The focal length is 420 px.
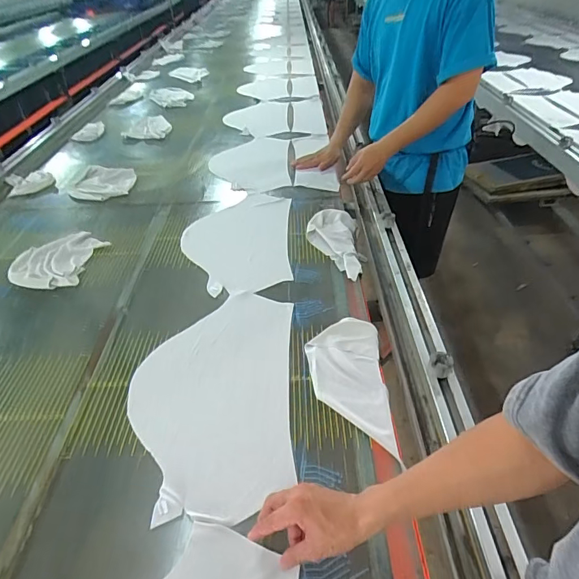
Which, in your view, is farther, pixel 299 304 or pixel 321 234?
pixel 321 234

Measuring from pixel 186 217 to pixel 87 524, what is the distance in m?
0.848

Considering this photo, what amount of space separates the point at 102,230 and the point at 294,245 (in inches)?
22.81

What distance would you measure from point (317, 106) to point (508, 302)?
135.2cm

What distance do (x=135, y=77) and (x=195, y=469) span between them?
2460mm

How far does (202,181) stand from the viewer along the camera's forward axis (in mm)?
1409

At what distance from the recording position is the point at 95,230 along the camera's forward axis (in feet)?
4.004

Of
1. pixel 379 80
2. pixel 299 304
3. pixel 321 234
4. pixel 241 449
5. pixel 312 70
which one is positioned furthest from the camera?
pixel 312 70

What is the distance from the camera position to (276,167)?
4.912 ft

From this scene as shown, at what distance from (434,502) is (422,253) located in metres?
1.085

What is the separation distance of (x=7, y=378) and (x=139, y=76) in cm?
220.0

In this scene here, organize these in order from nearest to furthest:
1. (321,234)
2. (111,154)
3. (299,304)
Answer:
(299,304)
(321,234)
(111,154)

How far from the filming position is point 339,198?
1311 mm

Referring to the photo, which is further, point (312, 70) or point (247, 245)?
point (312, 70)

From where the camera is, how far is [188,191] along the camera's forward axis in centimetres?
133.9

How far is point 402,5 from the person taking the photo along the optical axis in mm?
1300

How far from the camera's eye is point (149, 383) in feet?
2.422

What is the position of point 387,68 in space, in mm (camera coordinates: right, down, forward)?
(329, -745, 1421)

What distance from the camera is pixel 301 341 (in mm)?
848

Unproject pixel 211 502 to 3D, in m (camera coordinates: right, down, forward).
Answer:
(-0.111, 0.303, 0.600)

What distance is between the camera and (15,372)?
2.652 ft

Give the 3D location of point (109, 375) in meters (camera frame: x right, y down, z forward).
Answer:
(-0.339, 0.161, 0.792)

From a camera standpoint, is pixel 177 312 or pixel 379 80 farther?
pixel 379 80
